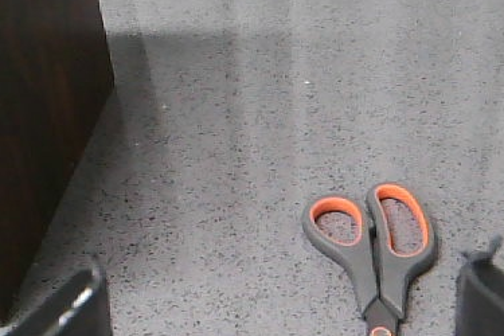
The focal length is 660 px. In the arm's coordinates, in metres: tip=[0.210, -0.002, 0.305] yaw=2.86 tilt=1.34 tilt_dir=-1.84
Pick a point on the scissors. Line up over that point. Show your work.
Scissors: at (374, 280)
Where the gripper would land: below the image
Gap right in the image ≈ 0.040 m
Gap up in the image ≈ 0.170 m
Image right, in the arm's axes = (cos(yaw), sin(yaw)) = (cos(2.86), sin(2.86)) = (-0.961, 0.278)
Image up, in the arm's axes = (-sin(yaw), cos(yaw)) = (-0.278, -0.961)
Move = gap right × image right + gap up × image up = 0.040 × (-0.961, 0.278) + 0.170 × (-0.278, -0.961) = (-0.086, -0.152) m
New position = tip + move = (0.210, -0.002) + (-0.086, -0.152) = (0.124, -0.154) m
Length of the move = √((-0.086)² + (-0.152)²) = 0.175 m
Lined up to begin with (within 0.02 m)? 0.175 ≥ 0.02, so no
